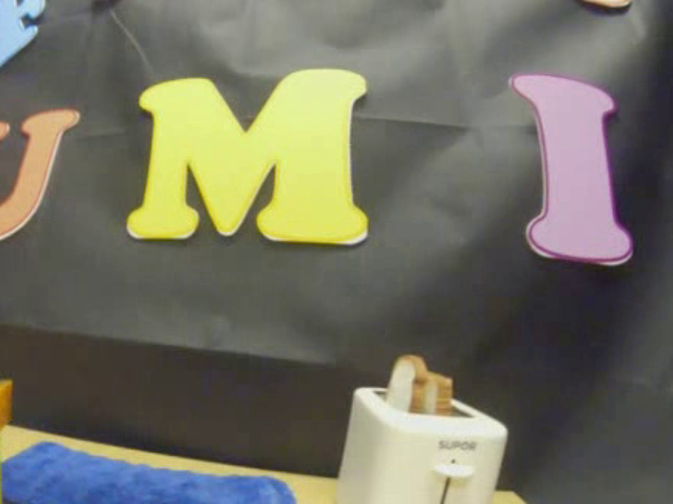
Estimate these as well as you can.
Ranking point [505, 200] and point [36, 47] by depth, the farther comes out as point [36, 47].
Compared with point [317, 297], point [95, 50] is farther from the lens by 8.2 inches.
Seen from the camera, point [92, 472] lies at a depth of 18.7 inches.
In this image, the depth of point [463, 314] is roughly 24.4 inches.
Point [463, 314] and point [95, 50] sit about 34.0 inches from each other.
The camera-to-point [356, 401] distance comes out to 21.6 inches.
